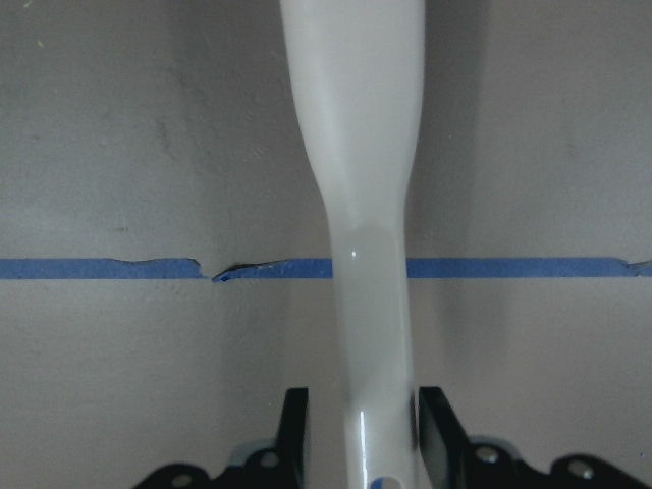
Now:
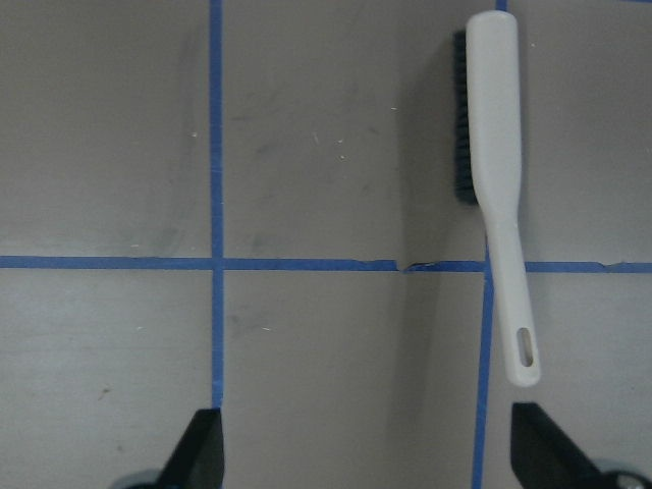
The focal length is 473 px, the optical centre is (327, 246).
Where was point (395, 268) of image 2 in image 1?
[197, 273]
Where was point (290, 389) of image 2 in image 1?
[47, 456]
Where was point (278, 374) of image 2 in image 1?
[20, 436]
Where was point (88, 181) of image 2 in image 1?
out of view
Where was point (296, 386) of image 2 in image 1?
[56, 452]
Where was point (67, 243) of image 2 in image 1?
out of view
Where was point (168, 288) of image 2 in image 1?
out of view
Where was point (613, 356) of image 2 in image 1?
[618, 410]
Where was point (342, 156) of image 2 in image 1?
[34, 39]
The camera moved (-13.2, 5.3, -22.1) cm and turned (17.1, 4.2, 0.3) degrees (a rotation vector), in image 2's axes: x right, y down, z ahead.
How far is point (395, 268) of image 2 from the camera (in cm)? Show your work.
In image 1: (197, 273)
Lens distortion: small
Corrected for the turn = (197, 273) rotated by (-17.1, -4.2, -0.3) degrees = (149, 425)
Shift in x = 149 - 395 = -246 px
Pixels from centre = 149 - 327 = -178 px
Depth = (focal length * move right - pixels from centre * move ahead) / shift = (473 * (-13.2) - (-178) * (-22.1)) / (-246) = (-6243.6 - 3933.8) / (-246) = -10177.4 / (-246) = 41.4 cm
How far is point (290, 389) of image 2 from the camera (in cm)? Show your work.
In image 1: (47, 456)
Lens distortion: small
Corrected for the turn = (47, 456) rotated by (-17.1, -4.2, -0.3) degrees = (-70, 680)
Shift in x = -70 - 290 = -360 px
Pixels from centre = -70 - 327 = -397 px
Depth = (focal length * move right - pixels from centre * move ahead) / shift = (473 * (-13.2) - (-397) * (-22.1)) / (-360) = (-6243.6 - 8773.7) / (-360) = -15017.3 / (-360) = 41.7 cm
